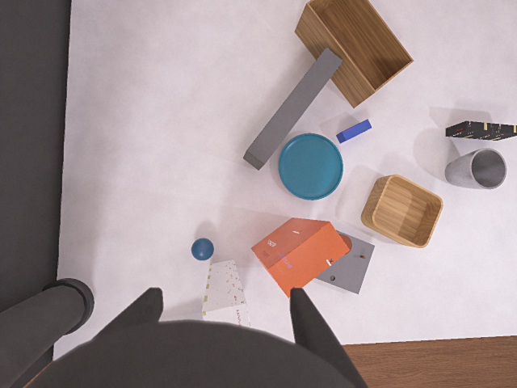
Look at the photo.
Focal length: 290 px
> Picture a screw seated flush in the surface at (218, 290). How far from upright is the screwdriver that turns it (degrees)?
90 deg
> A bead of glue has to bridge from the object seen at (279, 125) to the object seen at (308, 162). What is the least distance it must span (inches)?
0.4 in
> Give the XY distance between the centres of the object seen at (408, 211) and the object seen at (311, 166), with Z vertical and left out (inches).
7.8 in
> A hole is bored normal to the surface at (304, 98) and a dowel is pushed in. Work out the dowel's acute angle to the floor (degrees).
90 deg
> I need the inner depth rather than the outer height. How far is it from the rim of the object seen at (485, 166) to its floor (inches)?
2.8 in
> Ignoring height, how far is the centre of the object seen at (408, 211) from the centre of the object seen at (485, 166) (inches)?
6.4 in
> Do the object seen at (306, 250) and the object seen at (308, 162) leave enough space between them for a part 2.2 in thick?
no
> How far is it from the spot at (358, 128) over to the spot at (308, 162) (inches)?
4.5 in
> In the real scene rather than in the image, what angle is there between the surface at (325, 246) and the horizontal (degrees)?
0 deg
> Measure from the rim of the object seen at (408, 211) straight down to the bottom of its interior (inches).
1.5 in
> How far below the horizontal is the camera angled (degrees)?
82 deg
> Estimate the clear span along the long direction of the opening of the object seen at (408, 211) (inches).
4.5 in
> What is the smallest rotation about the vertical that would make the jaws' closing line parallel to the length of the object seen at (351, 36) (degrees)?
50 deg
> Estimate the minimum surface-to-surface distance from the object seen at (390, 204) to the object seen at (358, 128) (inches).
3.8 in
